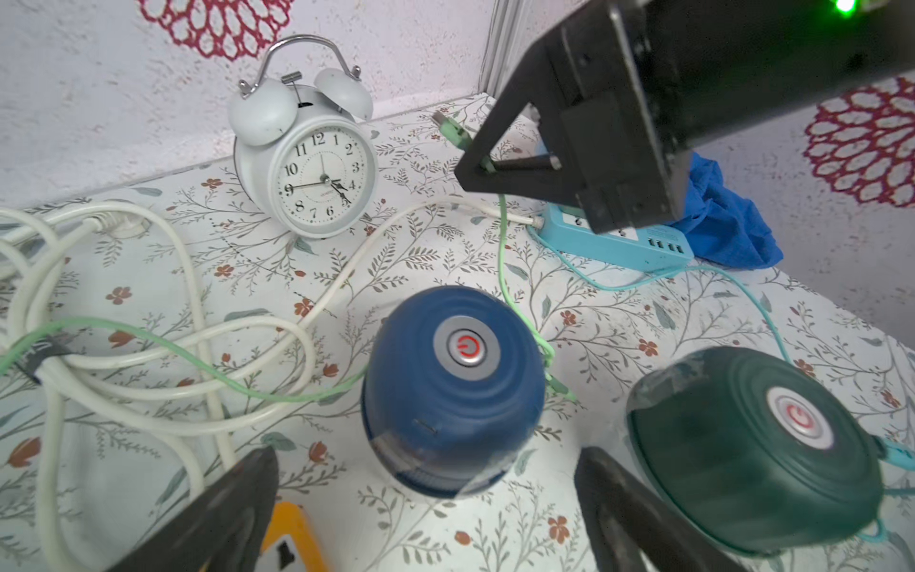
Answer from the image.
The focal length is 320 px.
Operator: Moving the navy grinder at [453, 391] horizontally to reach the white twin-bell alarm clock: right or left?
Robot: left
Operator: hey, quick one: if someone slid the dark green grinder at [752, 460] over to the white twin-bell alarm clock, would it be getting closer to the camera or farther from it?
Robot: farther
Operator: From the camera's point of view, does the navy grinder at [453, 391] need to move closer or farther to get to the white twin-bell alarm clock?
Robot: farther
Operator: For the dark green grinder at [752, 460], the stationary target, which direction must the navy grinder at [453, 391] be moved horizontally in the image?
Robot: right
Operator: To put the dark green grinder at [752, 460] at the white twin-bell alarm clock, which way in the frame must it move? Answer with up or down.
Robot: up
Operator: Taking the white twin-bell alarm clock as the starting point, is the navy grinder at [453, 391] up or down in the frame?
Robot: down
